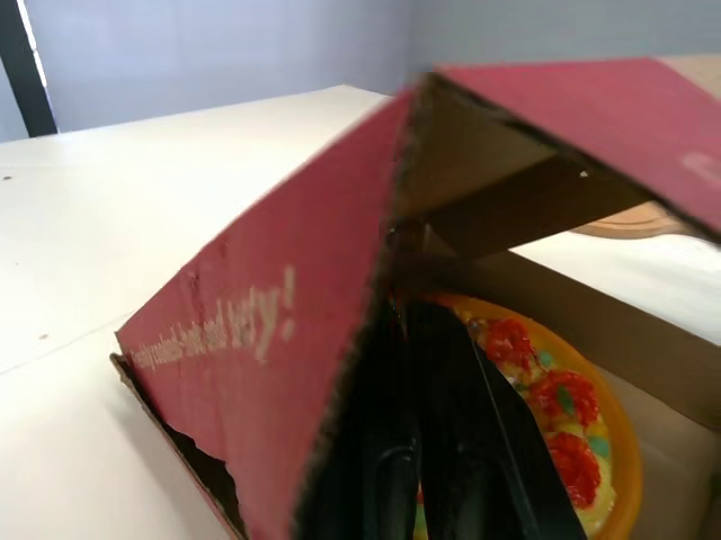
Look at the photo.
Of pixel column 685, row 475 and pixel column 168, row 417, the one farther from the camera is pixel column 685, row 475.
Pixel column 613, row 498 lies at roughly 0.180 m from the camera.
The distance between the lens and pixel column 190, row 34 is 0.854 m.
